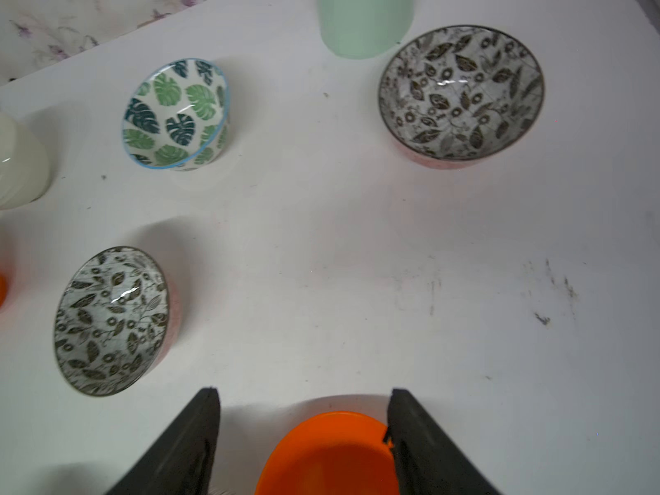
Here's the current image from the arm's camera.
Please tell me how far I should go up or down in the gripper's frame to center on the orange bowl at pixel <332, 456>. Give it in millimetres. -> For the arm to point straight at the orange bowl at pixel <332, 456>, its up/down shift in gripper coordinates is 152 millimetres down.
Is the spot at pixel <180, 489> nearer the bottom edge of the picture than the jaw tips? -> Yes.
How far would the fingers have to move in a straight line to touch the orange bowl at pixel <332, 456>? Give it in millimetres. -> The orange bowl at pixel <332, 456> is 168 millimetres away.
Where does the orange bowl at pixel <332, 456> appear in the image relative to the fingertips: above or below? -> The orange bowl at pixel <332, 456> appears below the fingertips in the image.
